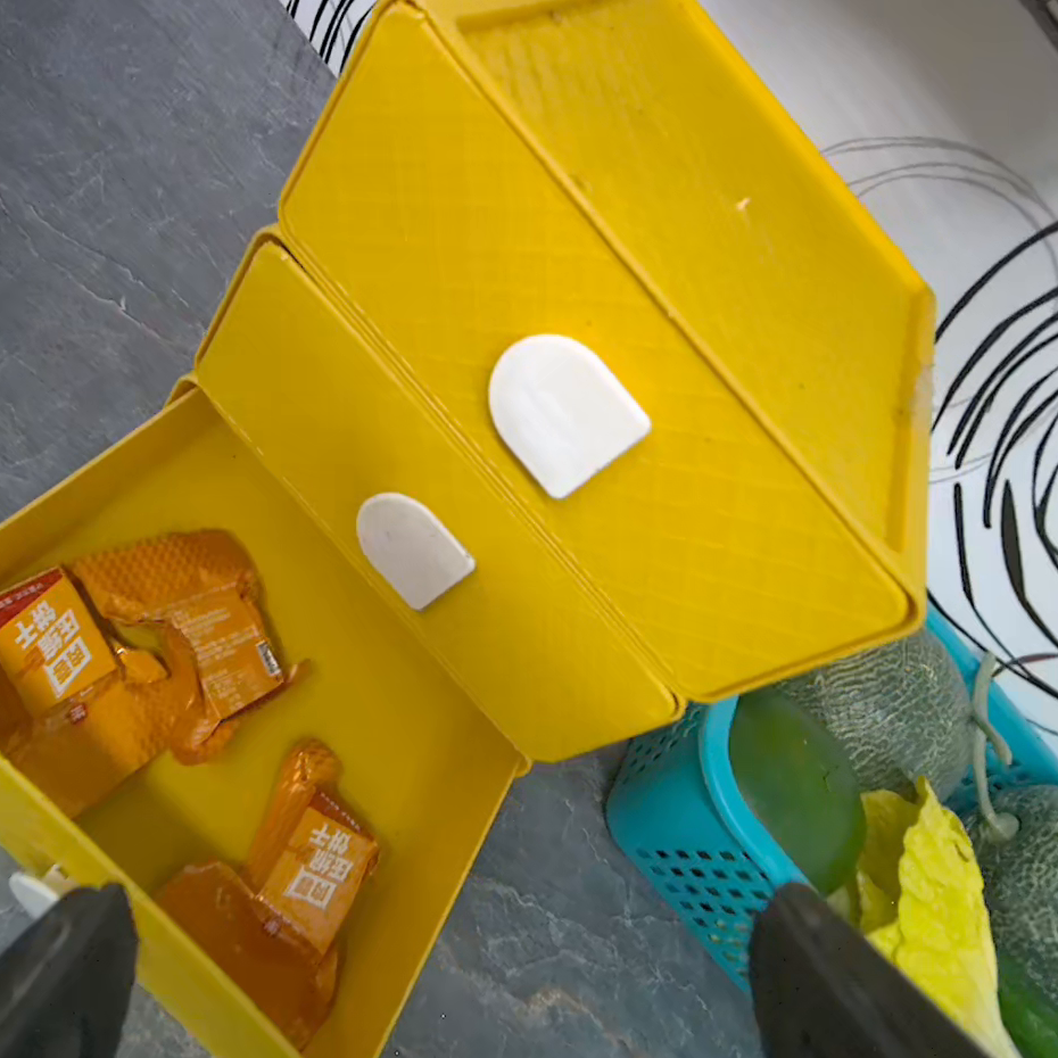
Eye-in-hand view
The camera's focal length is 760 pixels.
For the yellow drawer @ [558, 171] versus the basket @ [686, 829], closer to the camera is the yellow drawer.
The real width of the top white tab handle @ [572, 418] is roughly 34 mm.
